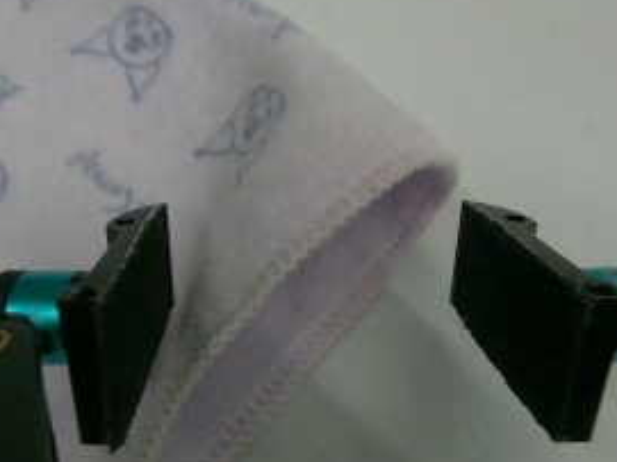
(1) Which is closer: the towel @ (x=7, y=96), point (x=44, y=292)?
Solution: point (x=44, y=292)
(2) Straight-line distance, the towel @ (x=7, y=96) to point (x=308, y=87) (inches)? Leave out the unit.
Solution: 3.4
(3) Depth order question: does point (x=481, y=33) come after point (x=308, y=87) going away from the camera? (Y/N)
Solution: Y
